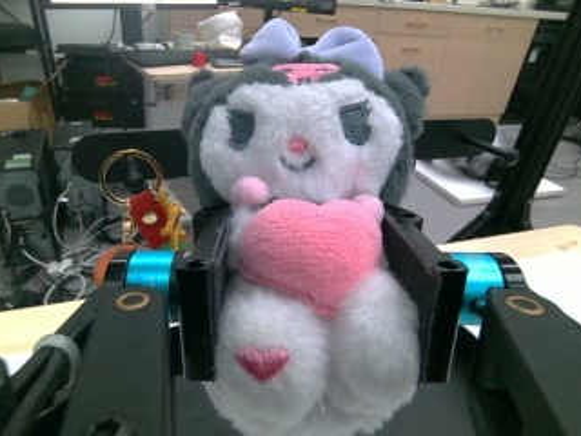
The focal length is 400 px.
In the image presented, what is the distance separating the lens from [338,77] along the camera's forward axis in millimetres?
88

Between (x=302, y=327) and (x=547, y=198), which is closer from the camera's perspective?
(x=302, y=327)

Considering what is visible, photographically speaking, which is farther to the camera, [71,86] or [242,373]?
[71,86]

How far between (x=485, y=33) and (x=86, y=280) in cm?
301.9

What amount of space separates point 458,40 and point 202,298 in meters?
3.240

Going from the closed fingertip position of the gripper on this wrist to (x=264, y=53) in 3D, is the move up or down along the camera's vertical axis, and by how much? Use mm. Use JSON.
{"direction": "up", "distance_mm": 49}

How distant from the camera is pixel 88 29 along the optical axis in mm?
2463

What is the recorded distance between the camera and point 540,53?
3187mm

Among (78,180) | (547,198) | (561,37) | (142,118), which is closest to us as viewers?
(561,37)

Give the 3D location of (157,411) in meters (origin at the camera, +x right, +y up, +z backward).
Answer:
(-0.016, -0.023, -0.046)

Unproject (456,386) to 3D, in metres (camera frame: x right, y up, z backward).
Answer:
(0.127, -0.129, -0.311)

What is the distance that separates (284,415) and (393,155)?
58 mm

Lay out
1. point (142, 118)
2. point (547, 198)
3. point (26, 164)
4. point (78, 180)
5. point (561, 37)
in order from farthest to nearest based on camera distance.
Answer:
point (142, 118) → point (547, 198) → point (78, 180) → point (26, 164) → point (561, 37)

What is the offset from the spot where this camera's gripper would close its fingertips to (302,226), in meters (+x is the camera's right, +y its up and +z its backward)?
(0.000, 0.006, 0.040)

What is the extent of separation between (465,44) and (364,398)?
3.283 meters

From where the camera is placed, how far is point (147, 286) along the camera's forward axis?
0.229ft

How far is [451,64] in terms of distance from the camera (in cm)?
289.3

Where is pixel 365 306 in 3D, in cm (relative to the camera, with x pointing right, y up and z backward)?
(1.4, -1.6, -7.4)

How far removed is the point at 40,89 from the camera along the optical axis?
6.912 ft

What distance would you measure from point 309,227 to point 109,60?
2.676 metres

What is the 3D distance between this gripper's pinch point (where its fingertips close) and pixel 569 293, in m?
0.434

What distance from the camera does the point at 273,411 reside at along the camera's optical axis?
74mm

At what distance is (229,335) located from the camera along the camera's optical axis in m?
0.072

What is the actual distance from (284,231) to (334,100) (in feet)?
0.101

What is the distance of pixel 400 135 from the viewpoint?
0.289 ft

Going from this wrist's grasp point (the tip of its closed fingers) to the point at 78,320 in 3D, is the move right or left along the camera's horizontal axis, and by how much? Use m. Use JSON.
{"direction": "left", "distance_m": 0.039}

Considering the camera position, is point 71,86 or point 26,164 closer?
point 26,164
